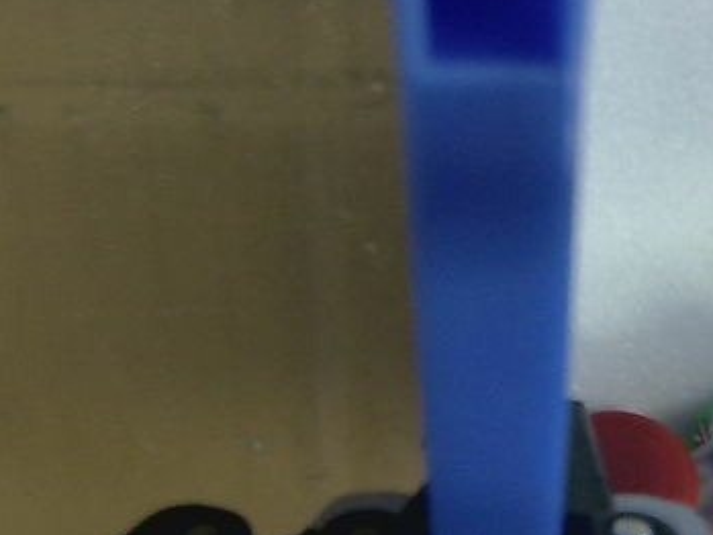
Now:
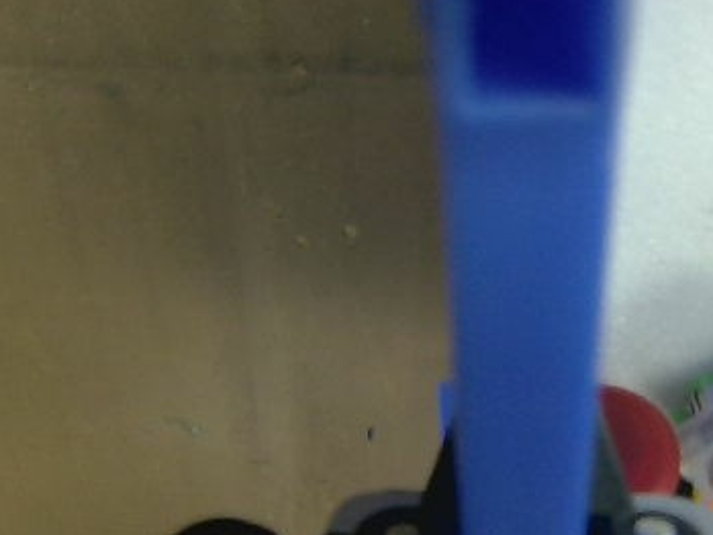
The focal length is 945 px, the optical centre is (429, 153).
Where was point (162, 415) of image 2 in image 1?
[227, 431]
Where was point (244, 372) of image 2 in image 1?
[309, 384]
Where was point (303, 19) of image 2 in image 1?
[384, 40]
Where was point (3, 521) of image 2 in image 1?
out of view
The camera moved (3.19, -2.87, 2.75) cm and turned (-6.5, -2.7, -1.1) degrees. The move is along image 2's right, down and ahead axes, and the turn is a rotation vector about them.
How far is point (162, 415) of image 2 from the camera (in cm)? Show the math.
In image 1: (227, 431)
Lens distortion: small
With the camera's turn undone = (227, 431) rotated by (6.5, 2.7, 1.1) degrees = (274, 313)
Shift in x = 274 − 162 = 112 px
Pixels from centre = 274 − 429 = -155 px
Depth = (focal length × move right − pixels from centre × move ahead) / shift = (945 × 3.19 − (-155) × 2.75) / 112 = (3014.55 − (-426.25)) / 112 = 3440.8 / 112 = 30.7 cm
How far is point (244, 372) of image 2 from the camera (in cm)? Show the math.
In image 1: (309, 384)
Lens distortion: small
With the camera's turn undone = (309, 384) rotated by (6.5, 2.7, 1.1) degrees = (353, 270)
Shift in x = 353 − 244 = 109 px
Pixels from centre = 353 − 429 = -76 px
Depth = (focal length × move right − pixels from centre × move ahead) / shift = (945 × 3.19 − (-76) × 2.75) / 109 = (3014.55 − (-209)) / 109 = 3223.55 / 109 = 29.6 cm
